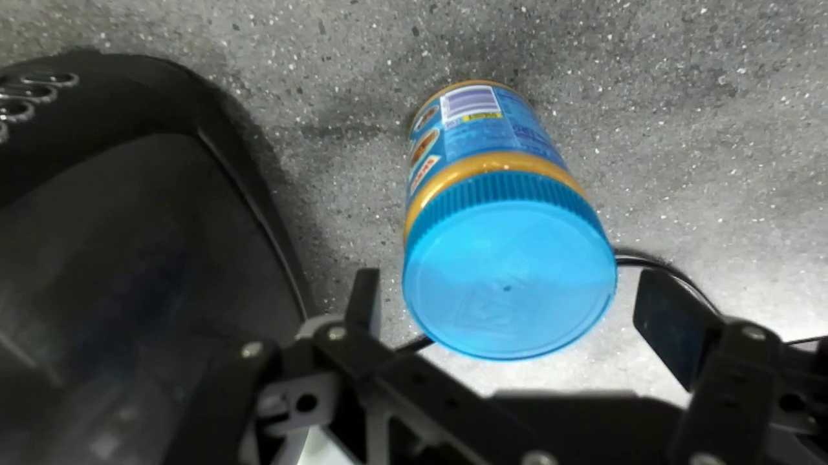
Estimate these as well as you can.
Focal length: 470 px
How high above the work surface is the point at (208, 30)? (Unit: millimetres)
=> It's 0 millimetres up.
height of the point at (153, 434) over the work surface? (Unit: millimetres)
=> It's 145 millimetres up.
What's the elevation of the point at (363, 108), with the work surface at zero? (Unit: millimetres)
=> Its height is 0 millimetres.
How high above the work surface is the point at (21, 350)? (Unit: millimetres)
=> Its height is 152 millimetres.
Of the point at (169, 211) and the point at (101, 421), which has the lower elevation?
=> It's the point at (169, 211).
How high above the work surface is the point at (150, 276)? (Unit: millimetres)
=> Its height is 102 millimetres.
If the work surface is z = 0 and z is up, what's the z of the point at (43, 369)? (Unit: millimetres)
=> It's 152 millimetres up.
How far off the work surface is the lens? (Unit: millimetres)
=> It's 253 millimetres up.
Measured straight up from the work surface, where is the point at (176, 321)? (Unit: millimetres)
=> It's 105 millimetres up.
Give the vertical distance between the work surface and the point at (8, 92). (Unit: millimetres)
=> Its height is 80 millimetres.
